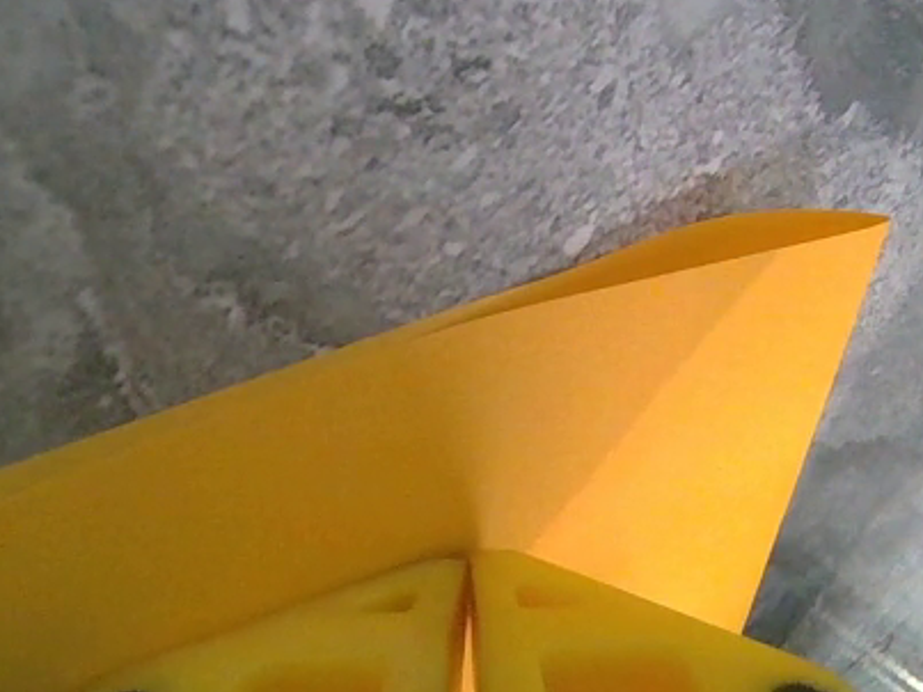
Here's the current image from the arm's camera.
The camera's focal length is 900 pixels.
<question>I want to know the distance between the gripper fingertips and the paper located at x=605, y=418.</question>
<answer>Close to 0.024 m.</answer>
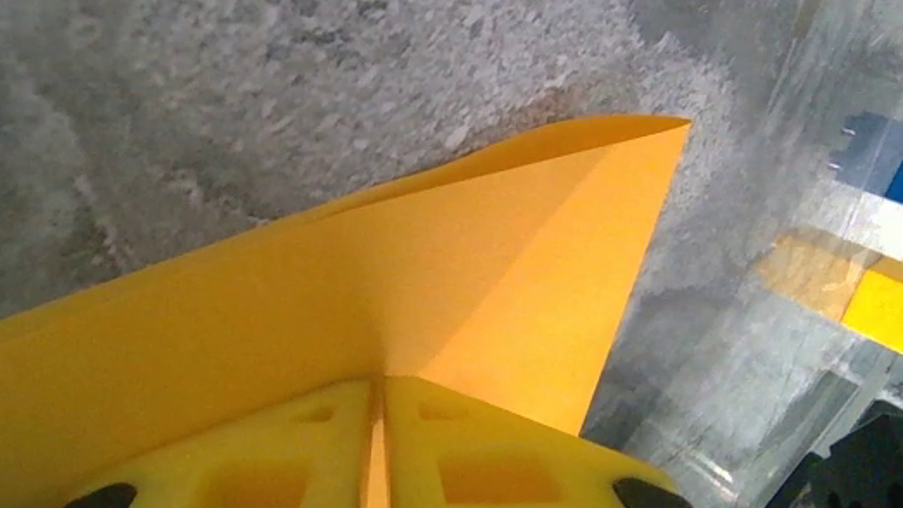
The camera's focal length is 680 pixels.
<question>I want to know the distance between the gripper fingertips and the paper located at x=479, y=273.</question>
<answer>Close to 0.025 m.</answer>
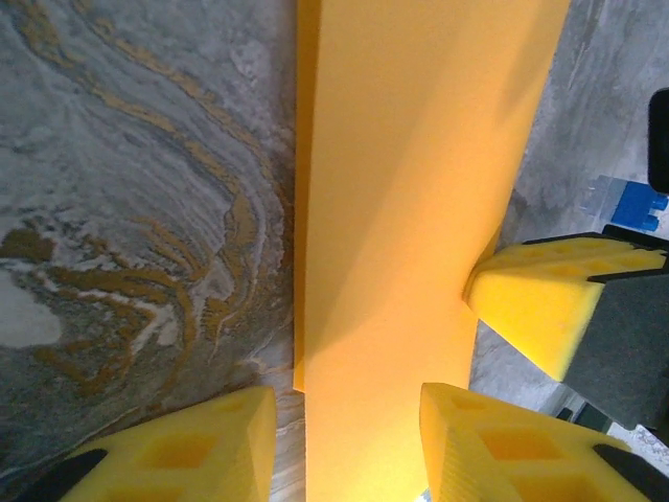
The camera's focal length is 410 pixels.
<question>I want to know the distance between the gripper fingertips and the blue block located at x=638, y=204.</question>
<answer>Close to 0.295 m.</answer>
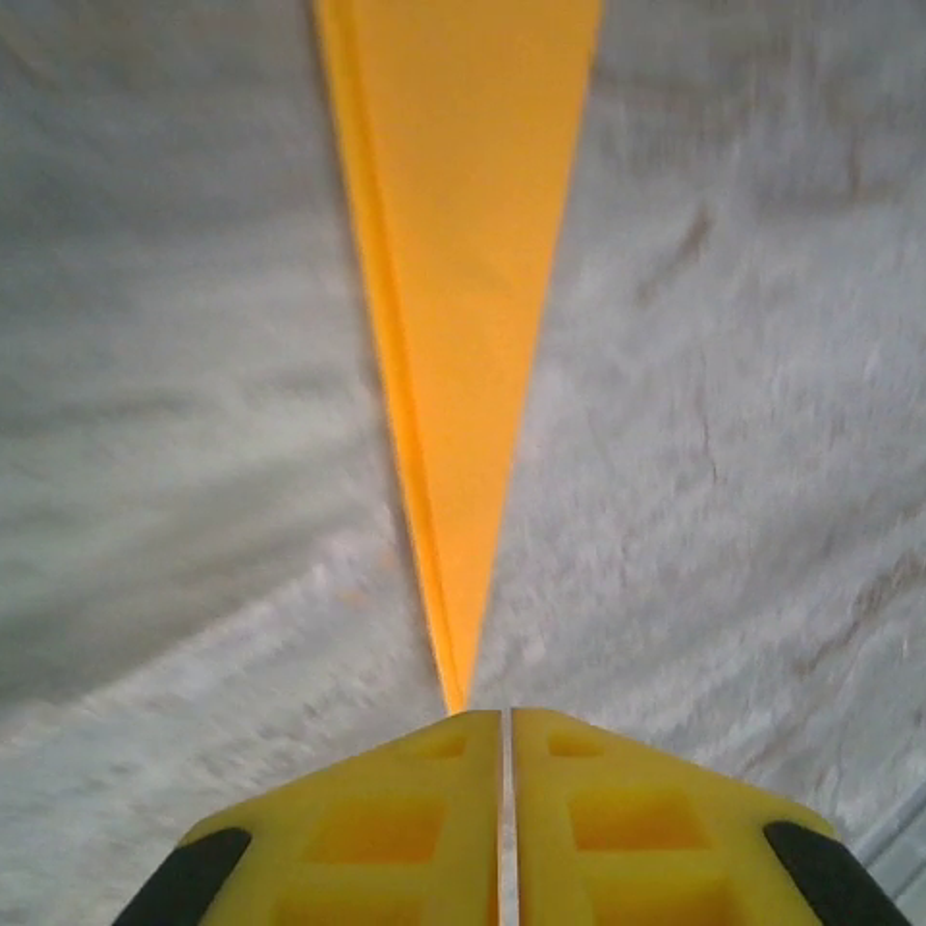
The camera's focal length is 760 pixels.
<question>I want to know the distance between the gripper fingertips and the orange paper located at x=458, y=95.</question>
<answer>Close to 0.092 m.</answer>
